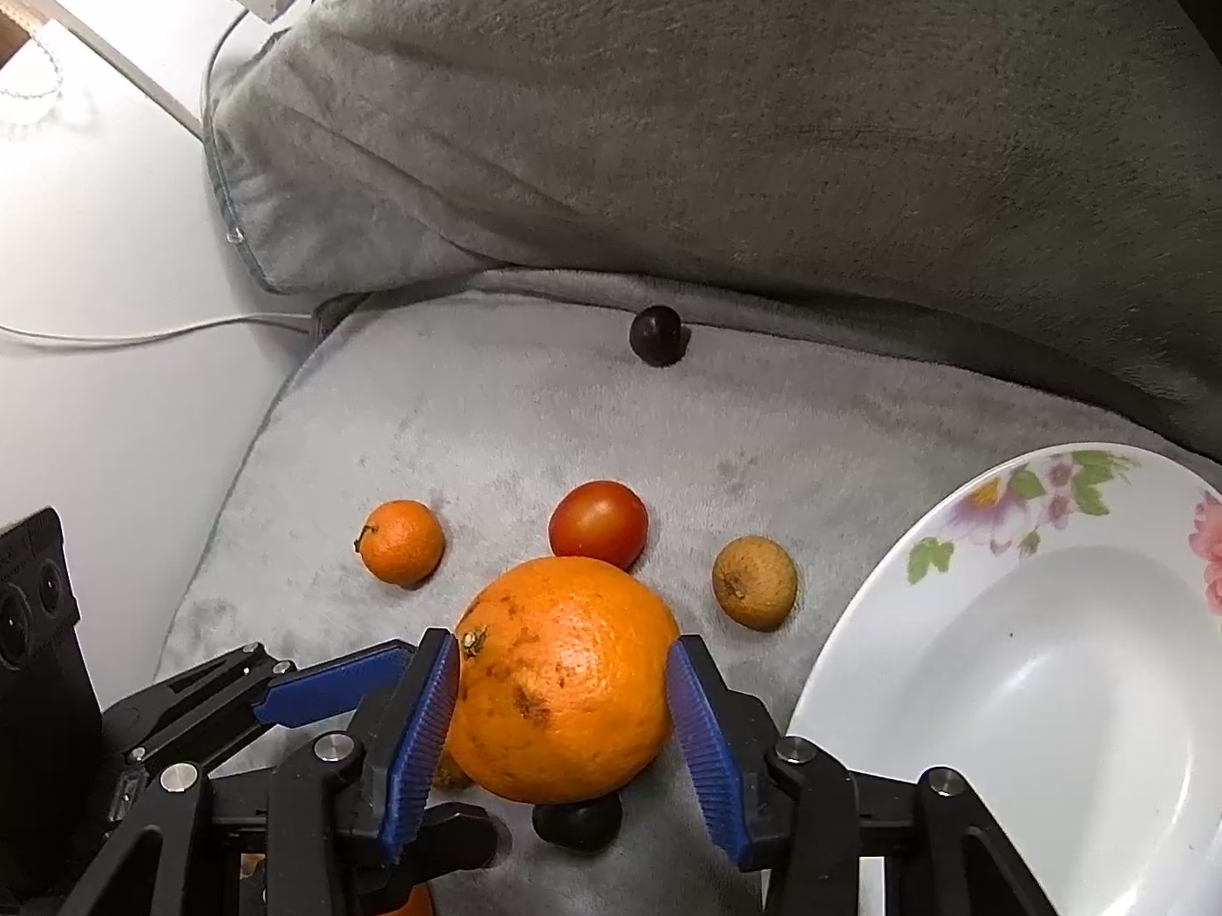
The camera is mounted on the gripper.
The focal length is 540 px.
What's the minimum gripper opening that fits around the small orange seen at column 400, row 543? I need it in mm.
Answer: around 36 millimeters
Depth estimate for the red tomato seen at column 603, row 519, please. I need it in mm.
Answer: around 170 millimeters
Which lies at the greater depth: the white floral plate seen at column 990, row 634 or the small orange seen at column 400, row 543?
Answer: the small orange
